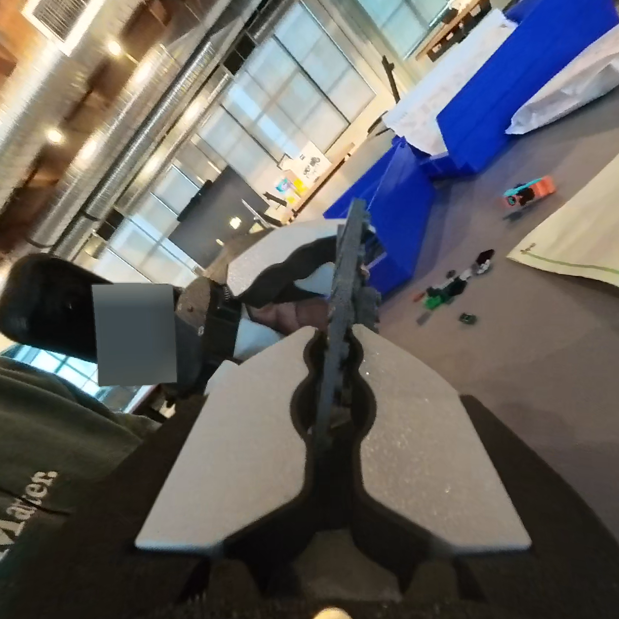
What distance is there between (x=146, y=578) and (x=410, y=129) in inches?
31.08

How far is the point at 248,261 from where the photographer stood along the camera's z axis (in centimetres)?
21.5

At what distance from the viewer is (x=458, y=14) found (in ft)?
9.48

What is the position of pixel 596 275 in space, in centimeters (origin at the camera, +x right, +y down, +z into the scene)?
(17.8, -2.0, 23.9)

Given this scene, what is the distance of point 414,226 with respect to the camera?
1.894 feet

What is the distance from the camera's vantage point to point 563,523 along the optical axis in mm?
60

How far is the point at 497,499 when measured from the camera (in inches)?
2.57

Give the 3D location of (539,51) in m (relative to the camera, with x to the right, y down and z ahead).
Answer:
(0.311, -0.342, 0.561)

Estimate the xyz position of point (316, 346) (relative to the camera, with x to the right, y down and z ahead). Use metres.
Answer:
(0.003, 0.012, 0.119)

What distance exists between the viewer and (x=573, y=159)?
0.40 meters

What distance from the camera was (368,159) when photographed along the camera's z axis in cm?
141.2

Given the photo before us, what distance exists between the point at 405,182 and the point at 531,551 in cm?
60.5

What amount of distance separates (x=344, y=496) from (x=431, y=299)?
23.0cm

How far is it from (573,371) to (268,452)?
0.22 metres

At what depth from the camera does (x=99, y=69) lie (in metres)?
4.72

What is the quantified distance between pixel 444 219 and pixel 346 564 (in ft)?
1.53

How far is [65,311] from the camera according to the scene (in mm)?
205
